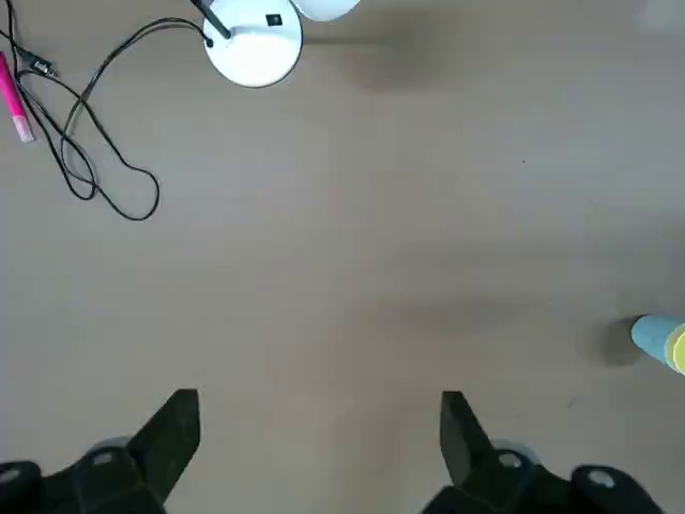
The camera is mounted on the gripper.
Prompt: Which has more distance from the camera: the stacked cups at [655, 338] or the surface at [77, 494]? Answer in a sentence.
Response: Looking at the surface at [77, 494] and the stacked cups at [655, 338], the one further back is the stacked cups at [655, 338].

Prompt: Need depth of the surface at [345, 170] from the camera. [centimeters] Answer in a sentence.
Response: Seen from the camera, the surface at [345, 170] lies at a depth of 62.6cm.

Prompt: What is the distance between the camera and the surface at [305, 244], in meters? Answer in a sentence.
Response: Looking through the camera, the surface at [305, 244] is about 0.640m away.

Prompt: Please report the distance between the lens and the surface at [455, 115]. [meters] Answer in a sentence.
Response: Looking through the camera, the surface at [455, 115] is about 0.618m away.

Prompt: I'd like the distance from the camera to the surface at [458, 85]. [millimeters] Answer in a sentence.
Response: The surface at [458, 85] has a depth from the camera of 612mm.

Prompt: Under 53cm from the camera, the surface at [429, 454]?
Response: no

